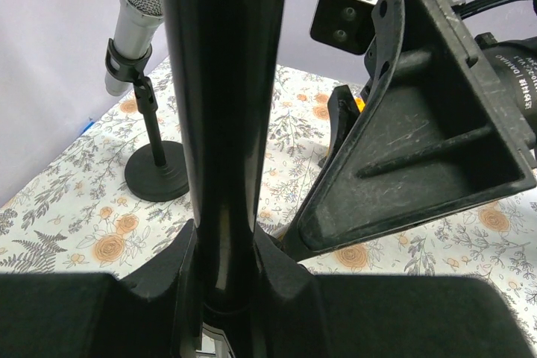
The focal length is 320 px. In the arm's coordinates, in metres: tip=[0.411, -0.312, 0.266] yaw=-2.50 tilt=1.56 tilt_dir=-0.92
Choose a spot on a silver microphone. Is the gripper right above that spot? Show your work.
Silver microphone: pixel (135, 30)
Spot straight below the gripper: (229, 349)
Gap right in the image ≈ -0.083 m
Gap up in the image ≈ 0.200 m
Image right, in the arm's axes = (cos(yaw), sin(yaw)) = (cos(-2.50), sin(-2.50)) = (-0.801, -0.598)
Image up, in the arm's axes = (-sin(yaw), cos(yaw)) = (0.598, -0.801)
Move = gap right · image right + gap up · image up = -0.083 · (-0.801, -0.598) + 0.200 · (0.598, -0.801) = (0.186, -0.111) m
New position = tip + move = (0.411, -0.312) + (0.186, -0.111) = (0.597, -0.423) m
Length of the move = √(0.186² + (-0.111)²) = 0.217 m
Lined up (within 0.02 m)? 0.217 ≥ 0.02, so no
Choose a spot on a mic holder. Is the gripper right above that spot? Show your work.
Mic holder: pixel (155, 176)
Spot straight below the gripper: (229, 349)
Gap right in the image ≈ -0.110 m
Gap up in the image ≈ 0.226 m
Image right, in the arm's axes = (cos(yaw), sin(yaw)) = (cos(-2.50), sin(-2.50)) = (-0.801, -0.598)
Image up, in the arm's axes = (-sin(yaw), cos(yaw)) = (0.598, -0.801)
Move = gap right · image right + gap up · image up = -0.110 · (-0.801, -0.598) + 0.226 · (0.598, -0.801) = (0.223, -0.115) m
New position = tip + move = (0.411, -0.312) + (0.223, -0.115) = (0.634, -0.427) m
Length of the move = √(0.223² + (-0.115)²) = 0.251 m
Lined up (within 0.02 m)? 0.251 ≥ 0.02, so no
